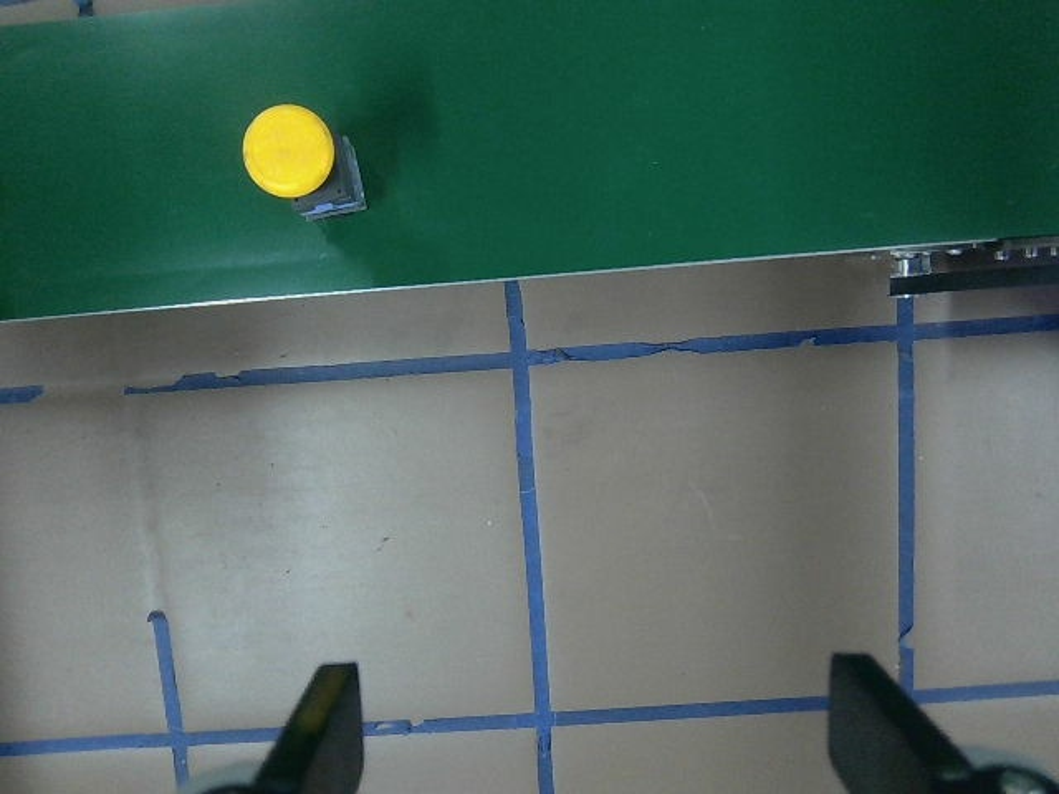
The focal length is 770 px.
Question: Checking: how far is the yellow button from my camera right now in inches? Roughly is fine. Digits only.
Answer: 14

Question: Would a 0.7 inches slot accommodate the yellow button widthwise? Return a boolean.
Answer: false

